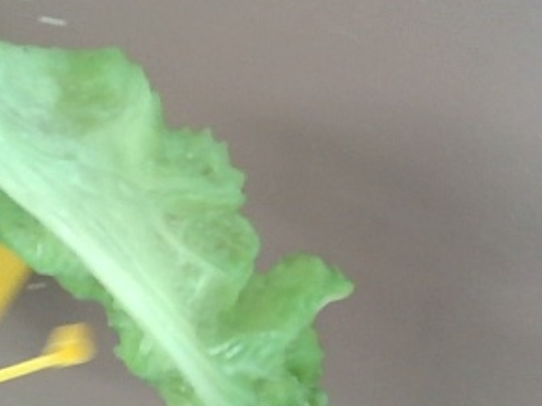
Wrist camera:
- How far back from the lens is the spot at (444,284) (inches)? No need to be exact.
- 15 in
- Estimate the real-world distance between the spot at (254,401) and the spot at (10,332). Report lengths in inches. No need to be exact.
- 11 in
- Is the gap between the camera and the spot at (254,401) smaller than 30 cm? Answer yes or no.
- Yes
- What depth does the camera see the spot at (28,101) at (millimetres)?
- 131 mm
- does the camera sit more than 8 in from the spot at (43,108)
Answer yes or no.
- No
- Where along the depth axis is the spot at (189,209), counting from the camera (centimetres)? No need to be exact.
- 14 cm
